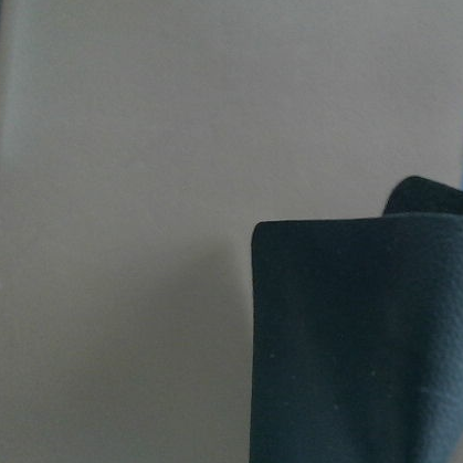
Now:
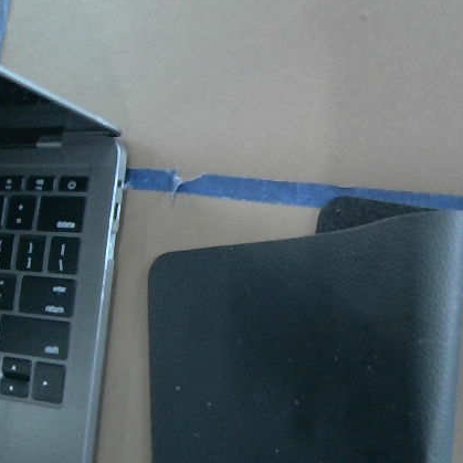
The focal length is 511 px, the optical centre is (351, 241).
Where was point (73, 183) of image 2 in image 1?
out of view
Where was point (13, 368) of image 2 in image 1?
out of view
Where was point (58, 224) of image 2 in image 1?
out of view
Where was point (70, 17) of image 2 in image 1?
out of view
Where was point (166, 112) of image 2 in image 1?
out of view
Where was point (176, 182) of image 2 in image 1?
out of view
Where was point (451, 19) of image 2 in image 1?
out of view
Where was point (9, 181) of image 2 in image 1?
out of view
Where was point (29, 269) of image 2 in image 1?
out of view
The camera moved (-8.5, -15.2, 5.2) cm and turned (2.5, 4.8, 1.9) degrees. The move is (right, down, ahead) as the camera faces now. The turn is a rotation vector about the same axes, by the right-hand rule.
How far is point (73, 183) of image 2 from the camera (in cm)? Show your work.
Same point in image 1: out of view, so can't triangulate
Estimated depth ≈ 23.1 cm
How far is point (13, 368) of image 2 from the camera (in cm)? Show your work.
Same point in image 1: out of view, so can't triangulate
Estimated depth ≈ 23.1 cm
